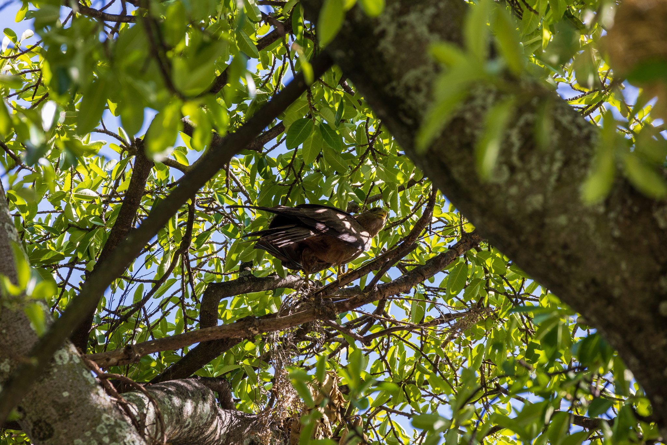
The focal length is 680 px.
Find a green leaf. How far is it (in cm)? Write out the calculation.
Location: (602, 163)
Endpoints: (593, 202), (610, 111)
Span in the image = √((610 - 593)² + (202 - 111)²) = 93 px
Actual span ≈ 8.1 cm
Distance = focal length × actual span / span in the image = 680 × 8.1 / 93 = 59.2 cm
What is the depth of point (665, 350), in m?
0.676
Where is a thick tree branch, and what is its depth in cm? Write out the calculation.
Location: (295, 318)
Endpoints: (101, 365), (479, 240)
Span in the image = √((479 - 101)² + (365 - 240)²) = 398 px
Actual span ≈ 74.5 cm
Distance = focal length × actual span / span in the image = 680 × 74.5 / 398 = 127.3 cm
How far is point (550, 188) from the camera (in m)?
0.681
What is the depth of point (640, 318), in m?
0.678
